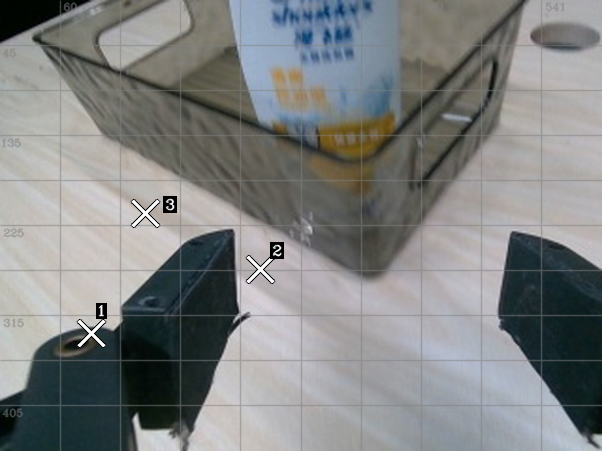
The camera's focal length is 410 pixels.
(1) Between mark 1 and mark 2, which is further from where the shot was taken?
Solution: Mark 2
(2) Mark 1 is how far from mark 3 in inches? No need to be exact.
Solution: 8 inches
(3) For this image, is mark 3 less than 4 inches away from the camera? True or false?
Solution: False
